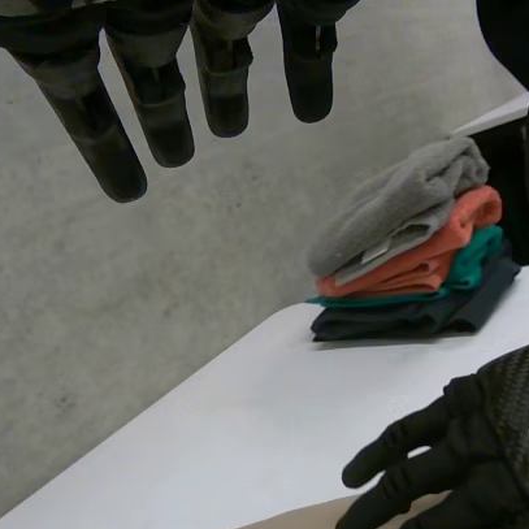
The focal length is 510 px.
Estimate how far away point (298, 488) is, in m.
0.423
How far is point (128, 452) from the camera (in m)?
0.624
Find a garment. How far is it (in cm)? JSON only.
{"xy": [445, 168], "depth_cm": 54.0}
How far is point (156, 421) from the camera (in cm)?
68.6
